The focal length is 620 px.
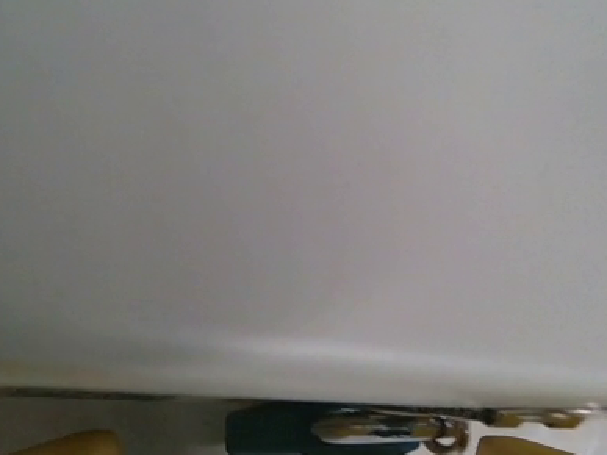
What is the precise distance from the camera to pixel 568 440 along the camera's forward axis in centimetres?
16.9

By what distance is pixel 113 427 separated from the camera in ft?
0.348

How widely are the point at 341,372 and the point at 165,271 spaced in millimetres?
16

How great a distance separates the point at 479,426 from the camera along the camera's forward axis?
15.1 centimetres

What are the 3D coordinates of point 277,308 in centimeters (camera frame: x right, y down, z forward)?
(-0.2, 0.6, 4.7)

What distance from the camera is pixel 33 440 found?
99 millimetres

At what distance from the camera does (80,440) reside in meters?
0.084

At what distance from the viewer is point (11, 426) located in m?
0.097

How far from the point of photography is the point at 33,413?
3.92 inches

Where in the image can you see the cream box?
(274, 113)

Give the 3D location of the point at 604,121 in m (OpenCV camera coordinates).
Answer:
(0.029, -0.010, 0.059)

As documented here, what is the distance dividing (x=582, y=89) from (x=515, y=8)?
0.40 inches

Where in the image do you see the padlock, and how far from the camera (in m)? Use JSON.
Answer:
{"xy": [268, 429], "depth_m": 0.102}

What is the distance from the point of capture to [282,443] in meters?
0.101
